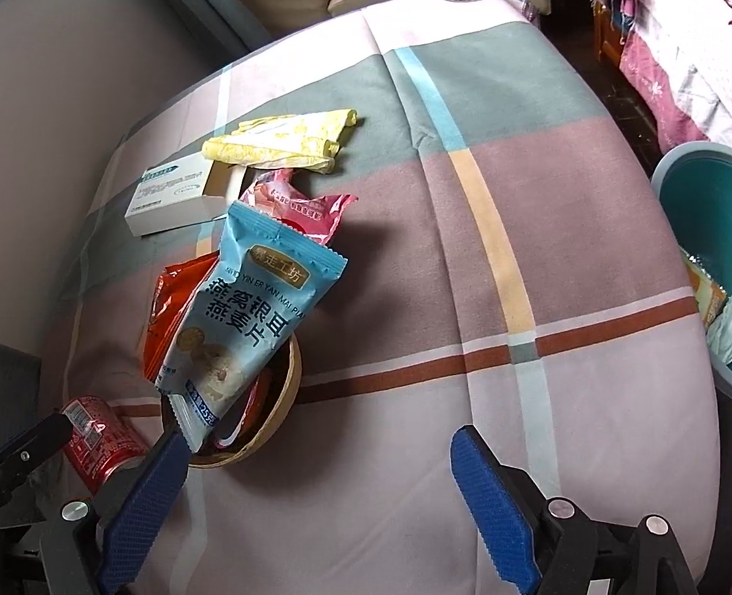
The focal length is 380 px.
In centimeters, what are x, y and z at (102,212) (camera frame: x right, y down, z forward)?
(-34.2, -12.2, 40.3)

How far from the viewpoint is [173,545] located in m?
0.20

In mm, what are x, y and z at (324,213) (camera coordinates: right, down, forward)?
(-24, -51, 223)

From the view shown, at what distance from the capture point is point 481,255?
20.8 cm

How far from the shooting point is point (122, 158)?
1.462 feet

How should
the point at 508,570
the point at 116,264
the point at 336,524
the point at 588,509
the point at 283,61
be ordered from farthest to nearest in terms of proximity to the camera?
the point at 283,61 → the point at 116,264 → the point at 336,524 → the point at 588,509 → the point at 508,570

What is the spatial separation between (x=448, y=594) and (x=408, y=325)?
0.15m

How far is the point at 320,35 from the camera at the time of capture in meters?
0.37

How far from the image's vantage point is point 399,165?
9.94 inches

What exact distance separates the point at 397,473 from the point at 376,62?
0.34 meters

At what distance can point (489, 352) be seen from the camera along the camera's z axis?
186mm

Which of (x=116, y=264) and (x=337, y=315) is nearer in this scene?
(x=337, y=315)

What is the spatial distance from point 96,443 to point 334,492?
0.17 metres

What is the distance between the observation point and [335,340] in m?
0.22

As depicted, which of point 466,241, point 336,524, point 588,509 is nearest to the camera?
point 588,509

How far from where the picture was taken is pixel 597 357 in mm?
166

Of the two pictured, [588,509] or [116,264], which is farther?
[116,264]

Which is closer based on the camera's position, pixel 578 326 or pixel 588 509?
pixel 588 509

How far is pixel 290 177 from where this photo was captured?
26.2 cm

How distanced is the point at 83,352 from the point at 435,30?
49.0 cm

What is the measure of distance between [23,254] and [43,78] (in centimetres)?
33.1

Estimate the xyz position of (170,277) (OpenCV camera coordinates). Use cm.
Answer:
(-11.1, -1.3, 19.6)

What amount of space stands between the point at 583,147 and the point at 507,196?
0.07m
